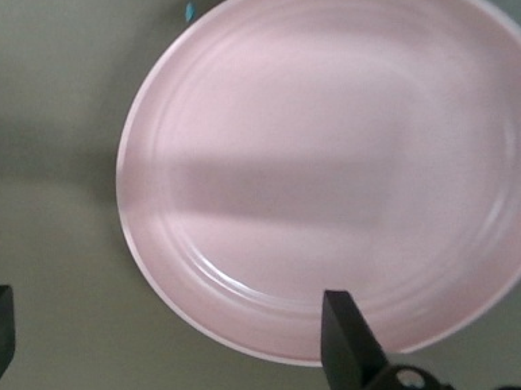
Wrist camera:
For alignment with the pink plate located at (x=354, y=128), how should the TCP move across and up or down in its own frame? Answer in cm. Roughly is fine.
right 8 cm / up 5 cm

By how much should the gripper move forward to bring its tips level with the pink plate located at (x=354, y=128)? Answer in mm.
approx. 91 mm

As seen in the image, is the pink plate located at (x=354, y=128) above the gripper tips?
yes

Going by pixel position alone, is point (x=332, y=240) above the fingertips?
yes

